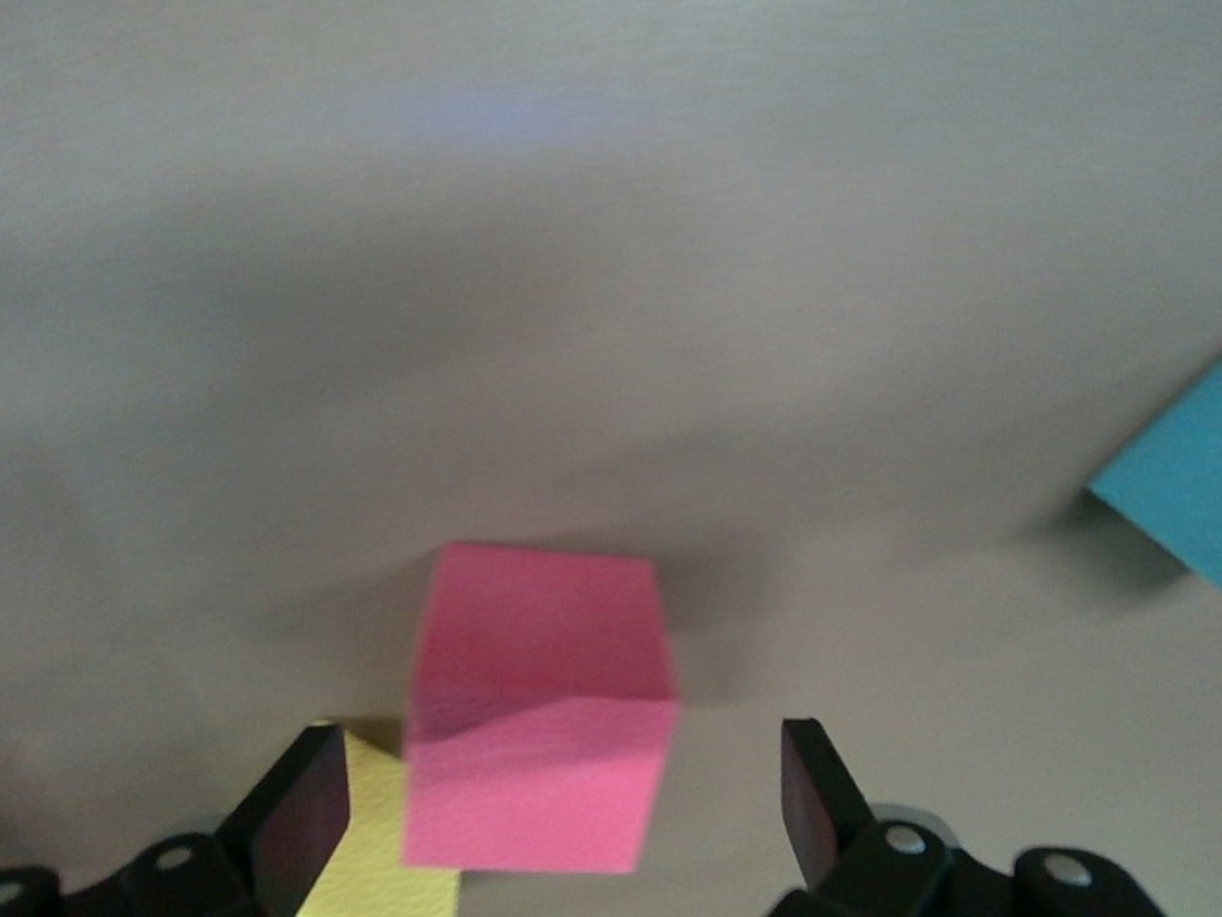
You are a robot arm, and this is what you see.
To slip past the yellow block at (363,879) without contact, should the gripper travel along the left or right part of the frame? right
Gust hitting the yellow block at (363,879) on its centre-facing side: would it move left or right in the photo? left
